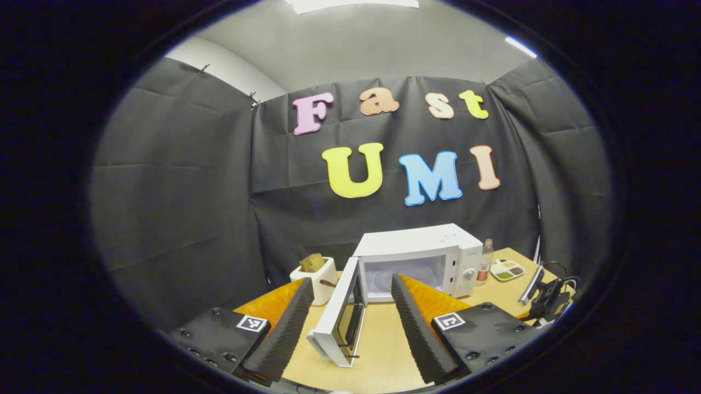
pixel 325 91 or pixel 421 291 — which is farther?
pixel 325 91

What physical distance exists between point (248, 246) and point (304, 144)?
0.77 metres

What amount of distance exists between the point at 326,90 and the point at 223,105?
0.76m

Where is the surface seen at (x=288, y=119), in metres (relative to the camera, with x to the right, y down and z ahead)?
(-0.425, -0.627, 1.032)

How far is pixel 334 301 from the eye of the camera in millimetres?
309

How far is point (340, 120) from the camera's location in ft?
3.29

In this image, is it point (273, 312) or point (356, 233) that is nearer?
point (273, 312)

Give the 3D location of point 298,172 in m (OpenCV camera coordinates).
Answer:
(-0.304, -0.181, 0.978)

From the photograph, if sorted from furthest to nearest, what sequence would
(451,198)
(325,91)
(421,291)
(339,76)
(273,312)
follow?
1. (339,76)
2. (325,91)
3. (451,198)
4. (421,291)
5. (273,312)

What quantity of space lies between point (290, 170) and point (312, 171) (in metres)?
0.14

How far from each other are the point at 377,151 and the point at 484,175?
2.355 feet

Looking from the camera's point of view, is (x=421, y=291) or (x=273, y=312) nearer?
(x=273, y=312)

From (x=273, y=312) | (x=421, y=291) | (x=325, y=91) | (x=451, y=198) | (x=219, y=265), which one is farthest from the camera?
(x=325, y=91)

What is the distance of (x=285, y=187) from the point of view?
969 millimetres

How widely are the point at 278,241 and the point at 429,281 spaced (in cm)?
84.5

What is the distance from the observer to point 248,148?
0.98 metres

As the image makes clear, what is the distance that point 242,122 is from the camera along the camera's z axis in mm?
952

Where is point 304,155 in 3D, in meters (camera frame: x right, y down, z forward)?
(-0.276, -0.305, 0.992)

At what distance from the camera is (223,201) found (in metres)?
0.77

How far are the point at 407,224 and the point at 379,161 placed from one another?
434mm

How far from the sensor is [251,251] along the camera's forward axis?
2.815ft

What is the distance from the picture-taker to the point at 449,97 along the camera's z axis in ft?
2.96

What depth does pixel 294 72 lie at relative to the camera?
1509 millimetres
